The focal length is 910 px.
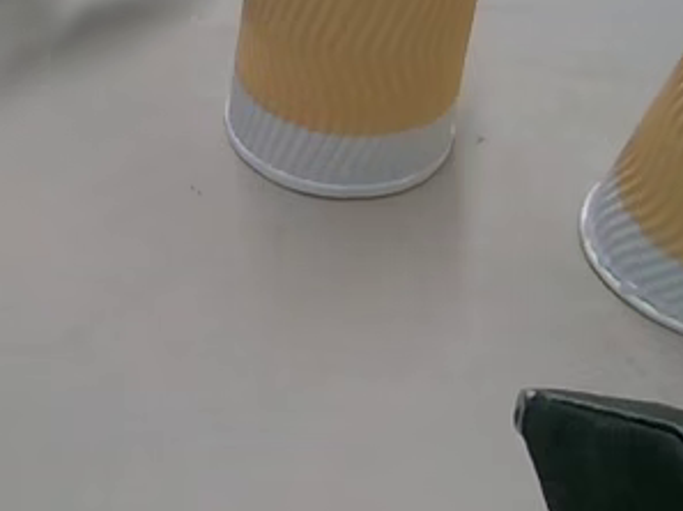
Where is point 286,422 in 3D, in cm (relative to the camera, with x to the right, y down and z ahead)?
(-1.3, 3.9, 20.9)

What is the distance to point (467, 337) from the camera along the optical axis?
23.7cm

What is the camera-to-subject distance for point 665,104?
23.5 centimetres

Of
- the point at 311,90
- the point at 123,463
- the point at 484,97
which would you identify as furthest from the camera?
the point at 484,97

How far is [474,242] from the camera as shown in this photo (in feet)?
0.864

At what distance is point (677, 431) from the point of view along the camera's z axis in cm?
8.1

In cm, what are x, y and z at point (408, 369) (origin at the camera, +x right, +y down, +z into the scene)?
(1.6, 2.8, 22.7)

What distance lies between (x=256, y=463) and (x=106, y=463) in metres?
0.033

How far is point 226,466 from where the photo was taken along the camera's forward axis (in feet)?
0.650

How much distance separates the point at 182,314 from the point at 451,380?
0.225ft

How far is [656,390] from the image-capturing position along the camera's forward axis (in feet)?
0.760

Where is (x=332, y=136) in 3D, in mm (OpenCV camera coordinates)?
(-3, -31, 249)

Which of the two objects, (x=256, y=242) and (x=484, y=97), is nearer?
(x=256, y=242)

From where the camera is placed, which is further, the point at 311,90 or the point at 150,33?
the point at 150,33

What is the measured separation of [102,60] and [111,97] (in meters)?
0.022

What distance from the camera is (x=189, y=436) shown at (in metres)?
0.203

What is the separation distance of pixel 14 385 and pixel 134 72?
0.134 metres

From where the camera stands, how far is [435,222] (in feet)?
0.876

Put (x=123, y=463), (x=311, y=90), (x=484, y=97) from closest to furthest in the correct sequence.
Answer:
1. (x=123, y=463)
2. (x=311, y=90)
3. (x=484, y=97)

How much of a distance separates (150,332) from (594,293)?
0.117 meters

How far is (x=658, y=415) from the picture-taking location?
0.086 meters
